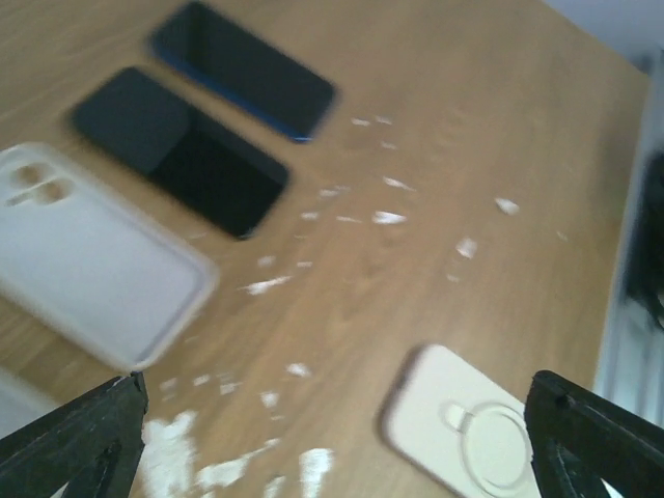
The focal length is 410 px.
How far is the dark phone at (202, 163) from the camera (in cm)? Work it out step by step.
True span: about 14.2 cm
Endpoints: (94, 93), (268, 207)
Apparent span = sqrt((268 - 94)^2 + (207 - 93)^2) = 208 px
Depth = focal length * true span / apparent span = 410 * 14.2 / 208 = 28.0 cm
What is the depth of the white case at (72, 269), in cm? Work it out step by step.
True span: about 8.4 cm
Endpoints: (39, 316), (123, 199)
Apparent span = sqrt((123 - 39)^2 + (316 - 199)^2) = 144 px
Depth = focal length * true span / apparent span = 410 * 8.4 / 144 = 23.9 cm
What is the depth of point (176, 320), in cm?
24.3
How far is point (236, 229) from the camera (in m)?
0.273
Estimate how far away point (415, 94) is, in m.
0.381
